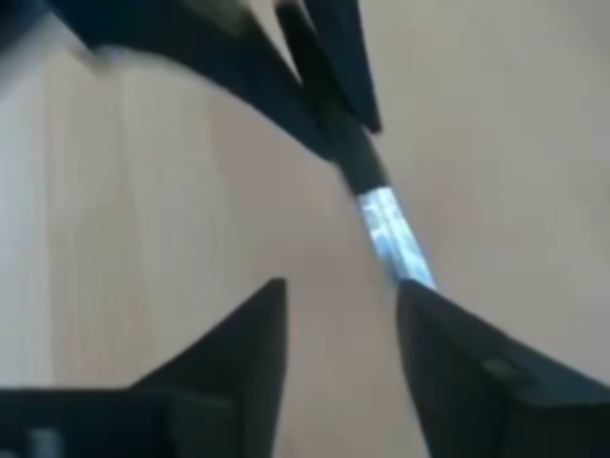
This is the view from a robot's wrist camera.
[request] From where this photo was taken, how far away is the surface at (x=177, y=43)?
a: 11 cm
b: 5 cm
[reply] a
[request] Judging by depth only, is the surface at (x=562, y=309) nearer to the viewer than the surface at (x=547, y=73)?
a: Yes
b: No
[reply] a
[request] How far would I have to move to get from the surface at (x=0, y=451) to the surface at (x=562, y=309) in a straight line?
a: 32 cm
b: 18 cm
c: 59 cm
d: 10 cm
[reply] b
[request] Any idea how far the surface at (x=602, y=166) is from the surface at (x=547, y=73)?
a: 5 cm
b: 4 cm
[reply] a
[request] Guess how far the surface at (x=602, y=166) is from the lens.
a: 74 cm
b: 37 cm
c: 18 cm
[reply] c
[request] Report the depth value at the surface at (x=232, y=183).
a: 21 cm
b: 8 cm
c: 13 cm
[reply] a
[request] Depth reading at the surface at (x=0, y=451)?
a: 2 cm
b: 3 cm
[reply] b
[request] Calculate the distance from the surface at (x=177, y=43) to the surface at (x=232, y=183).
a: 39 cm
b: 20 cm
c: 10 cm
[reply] c
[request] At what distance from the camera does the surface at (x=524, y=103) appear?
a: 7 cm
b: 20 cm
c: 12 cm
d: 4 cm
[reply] b
